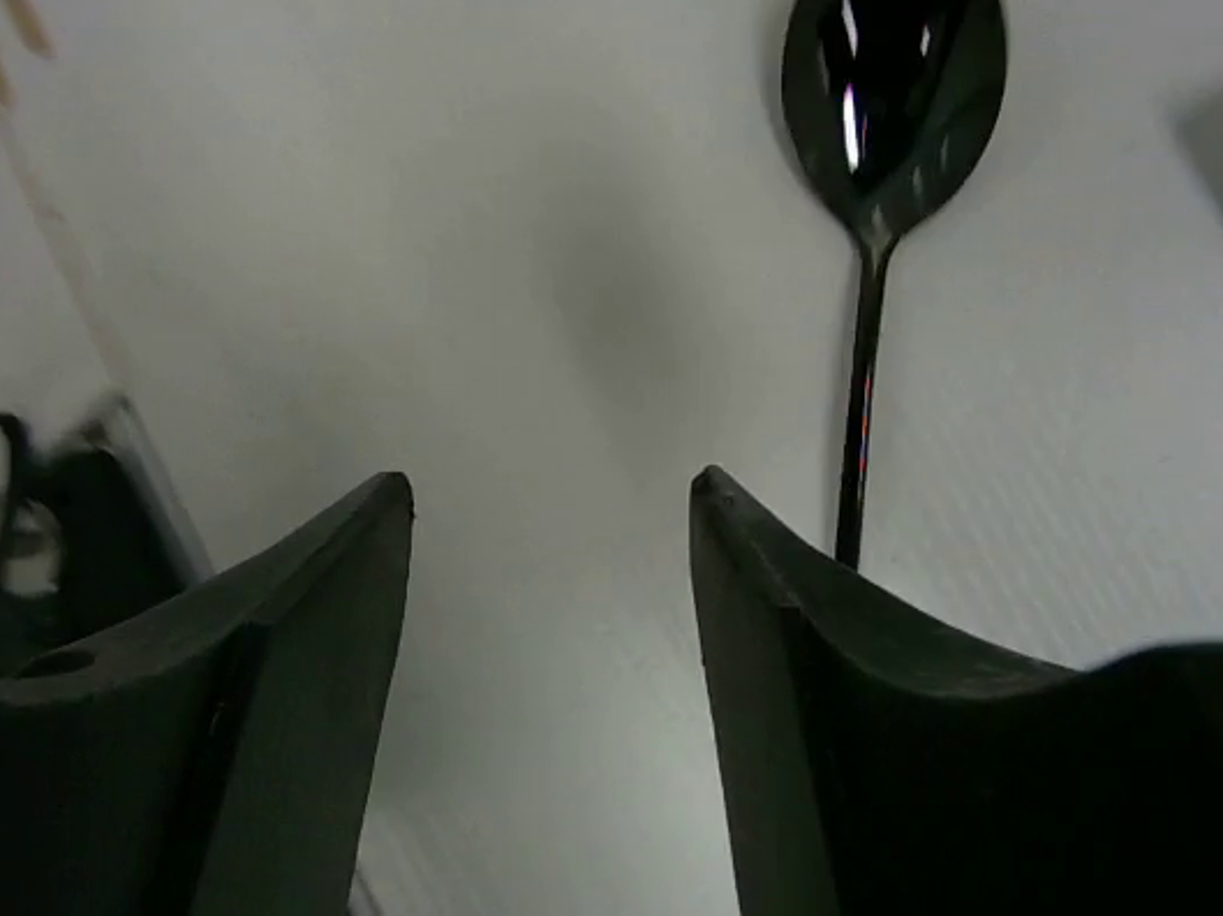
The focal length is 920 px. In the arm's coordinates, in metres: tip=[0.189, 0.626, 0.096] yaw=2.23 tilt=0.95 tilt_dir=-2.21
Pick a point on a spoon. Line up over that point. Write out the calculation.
Spoon: pixel (893, 52)
Going straight down, the gripper lands at: (650, 460)
Error right in the image ≈ 0.054 m
Error up in the image ≈ 0.076 m
Image right, in the arm's axes = (cos(yaw), sin(yaw)) = (cos(2.23), sin(2.23)) = (-0.612, 0.790)
Image up, in the arm's axes = (-sin(yaw), cos(yaw)) = (-0.790, -0.612)
Move = error right * image right + error up * image up = 0.054 * (-0.612, 0.790) + 0.076 * (-0.790, -0.612) = (-0.093, -0.004) m
Target = tip + move = (0.189, 0.626) + (-0.093, -0.004) = (0.096, 0.622) m
Length of the move = sqrt((-0.093)^2 + (-0.004)^2) = 0.093 m
Lined up before moving (within 0.02 m)? 0.093 >= 0.02, so no
